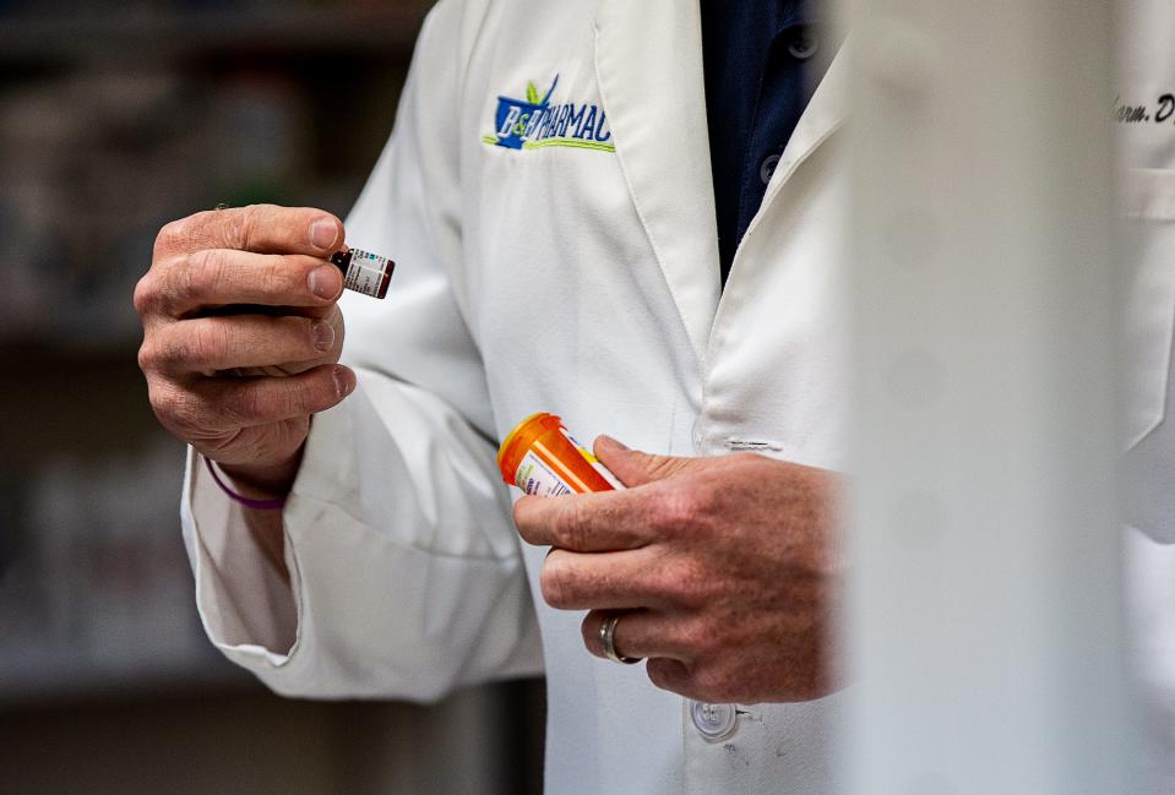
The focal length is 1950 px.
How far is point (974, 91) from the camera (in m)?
0.424
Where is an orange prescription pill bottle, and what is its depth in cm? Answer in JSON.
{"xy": [550, 459], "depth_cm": 69.2}
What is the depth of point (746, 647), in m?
0.663
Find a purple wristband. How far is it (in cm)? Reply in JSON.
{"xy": [245, 500], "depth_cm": 83.2}
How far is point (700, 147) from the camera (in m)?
0.789
